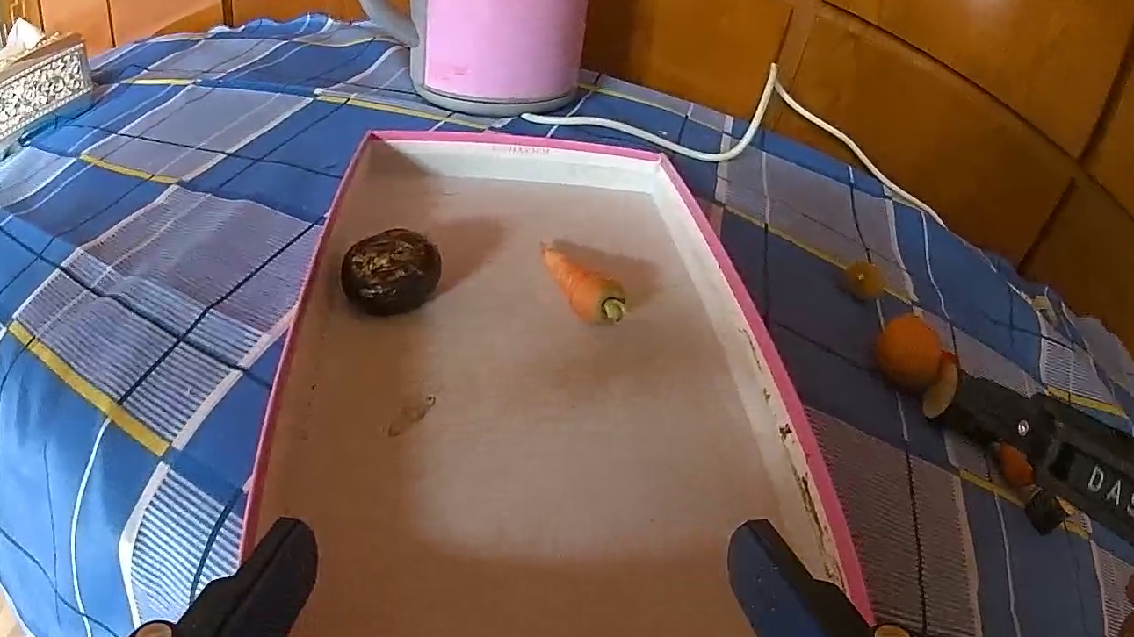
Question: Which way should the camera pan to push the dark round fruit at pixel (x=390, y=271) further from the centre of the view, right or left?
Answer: right

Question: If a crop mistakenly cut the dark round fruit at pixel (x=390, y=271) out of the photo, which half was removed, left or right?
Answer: left

